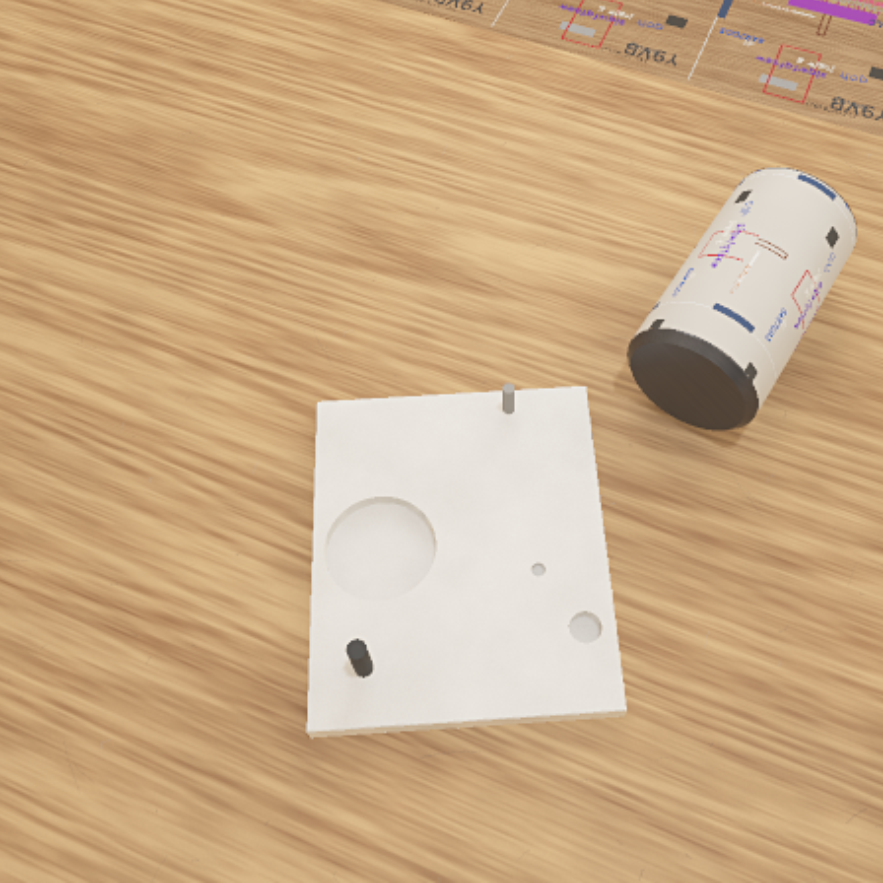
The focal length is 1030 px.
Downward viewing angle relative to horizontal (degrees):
61°
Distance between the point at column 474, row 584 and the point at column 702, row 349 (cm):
14.2 centimetres
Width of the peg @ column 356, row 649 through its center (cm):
0.8 centimetres
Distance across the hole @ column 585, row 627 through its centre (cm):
1.4 centimetres
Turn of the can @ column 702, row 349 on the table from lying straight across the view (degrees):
56°
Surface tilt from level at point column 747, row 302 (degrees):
14°
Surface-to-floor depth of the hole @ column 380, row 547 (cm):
0.7 centimetres
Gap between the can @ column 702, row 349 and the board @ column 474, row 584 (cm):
2.3 centimetres
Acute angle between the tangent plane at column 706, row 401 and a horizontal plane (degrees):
90°
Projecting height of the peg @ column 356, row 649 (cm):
2.5 centimetres
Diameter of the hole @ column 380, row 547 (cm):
5.0 centimetres
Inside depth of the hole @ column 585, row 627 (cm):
0.6 centimetres
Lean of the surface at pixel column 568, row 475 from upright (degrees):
90°
